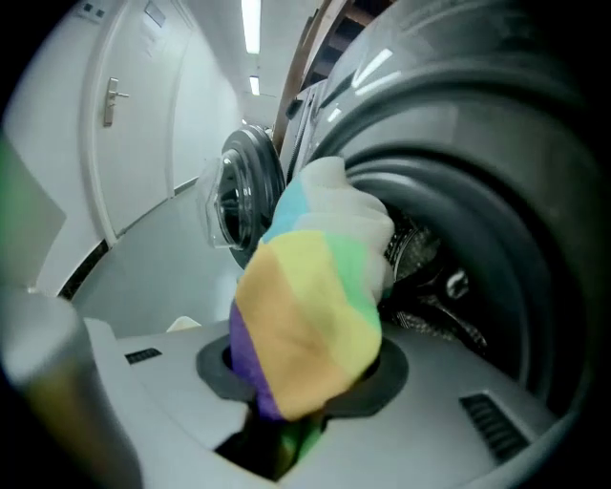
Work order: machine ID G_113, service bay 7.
Please report the distance between the lens and the open door near (238, 206). [cm] Just the number. -> 32.7
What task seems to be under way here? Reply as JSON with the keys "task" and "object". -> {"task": "loading or unloading a washing machine", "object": "multicoloured cloth"}
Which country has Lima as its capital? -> Peru
How far is pixel (192, 284) from me, looking through this camera, in cm? Just the number. -> 63.4
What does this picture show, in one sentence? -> It shows a multicoloured cloth held by a gripper next to an open front-loading washing machine.
What's the depth of pixel (202, 147) in this frame, in cm? Just the number. -> 192.7
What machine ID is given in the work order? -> G_113
Determine whether the striped cloth near (306, 325) is positioned at a distance of less than 10 cm from the camera. -> yes
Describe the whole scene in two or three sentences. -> A gripper holds a bunched-up cloth with white, blue, green, yellow, orange and purple areas in front of a front-loading washing machine. The machine's round door is open, showing the metal drum inside. Behind it is a white corridor with a closed door and ceiling lights.
